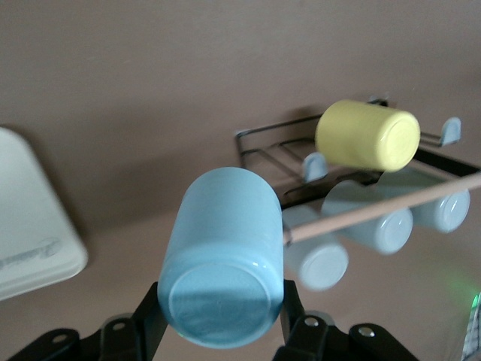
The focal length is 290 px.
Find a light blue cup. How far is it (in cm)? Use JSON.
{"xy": [221, 289], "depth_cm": 12.3}
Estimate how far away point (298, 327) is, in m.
0.110
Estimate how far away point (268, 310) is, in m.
0.127
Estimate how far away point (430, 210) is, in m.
0.327
